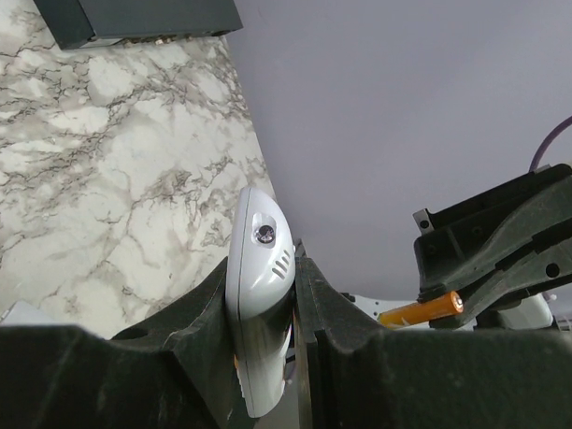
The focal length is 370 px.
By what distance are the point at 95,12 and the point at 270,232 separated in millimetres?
340

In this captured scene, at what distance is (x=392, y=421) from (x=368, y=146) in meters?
0.753

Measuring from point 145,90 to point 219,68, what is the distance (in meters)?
0.252

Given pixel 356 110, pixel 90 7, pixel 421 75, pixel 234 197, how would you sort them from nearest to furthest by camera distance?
pixel 90 7 < pixel 234 197 < pixel 421 75 < pixel 356 110

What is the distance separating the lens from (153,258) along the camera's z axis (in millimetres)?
399

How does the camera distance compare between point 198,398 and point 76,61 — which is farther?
point 76,61

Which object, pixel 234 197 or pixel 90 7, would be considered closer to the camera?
pixel 90 7

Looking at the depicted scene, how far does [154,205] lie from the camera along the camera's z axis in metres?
0.421

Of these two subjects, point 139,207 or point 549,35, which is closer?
point 139,207

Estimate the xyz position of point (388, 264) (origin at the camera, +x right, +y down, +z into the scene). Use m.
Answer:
(0.233, 0.113, 0.830)

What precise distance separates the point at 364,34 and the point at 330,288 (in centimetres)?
70.0

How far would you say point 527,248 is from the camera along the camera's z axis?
20.1cm

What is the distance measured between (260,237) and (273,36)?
2.363 feet

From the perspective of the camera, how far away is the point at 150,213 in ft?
1.341

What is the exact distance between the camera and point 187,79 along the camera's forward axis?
0.554 meters

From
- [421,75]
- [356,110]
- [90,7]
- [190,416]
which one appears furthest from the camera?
[356,110]

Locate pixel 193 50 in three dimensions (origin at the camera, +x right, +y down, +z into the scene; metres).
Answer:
(-0.150, -0.266, 0.592)

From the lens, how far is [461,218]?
245 millimetres

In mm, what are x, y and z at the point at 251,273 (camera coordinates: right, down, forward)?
(-9, 16, 101)

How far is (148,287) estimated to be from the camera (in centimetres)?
38.2

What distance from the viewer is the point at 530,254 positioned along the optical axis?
0.654 ft

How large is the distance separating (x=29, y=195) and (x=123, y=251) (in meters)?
0.102

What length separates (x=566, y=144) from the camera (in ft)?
2.167
